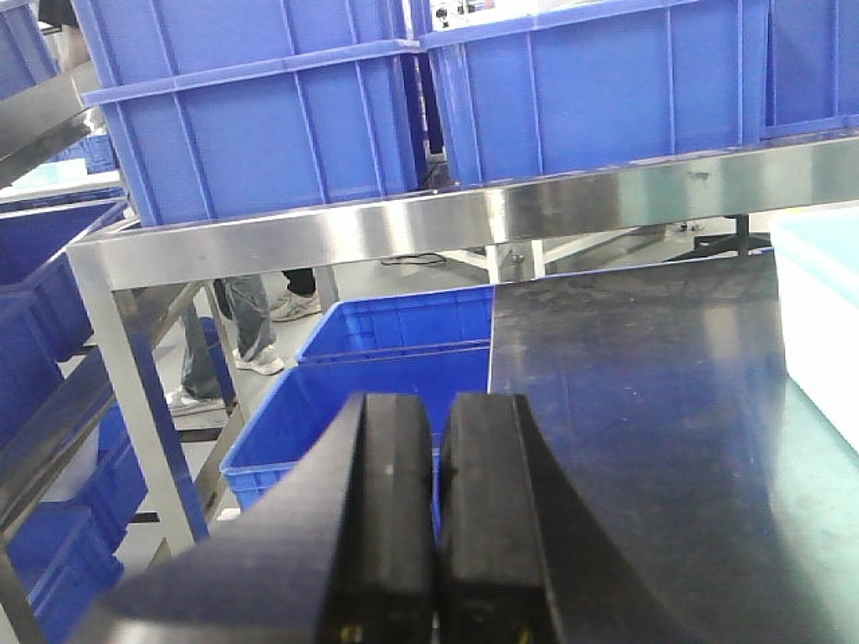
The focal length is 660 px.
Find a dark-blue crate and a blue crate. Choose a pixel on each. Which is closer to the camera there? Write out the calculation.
Dark-blue crate: pixel (309, 128), depth: about 69.9 cm
Blue crate: pixel (309, 396), depth: about 117.9 cm
Comparison: 69.9 < 117.9
Answer: dark-blue crate
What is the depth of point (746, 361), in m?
0.464
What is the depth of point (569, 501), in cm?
8.8
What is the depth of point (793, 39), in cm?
74.6
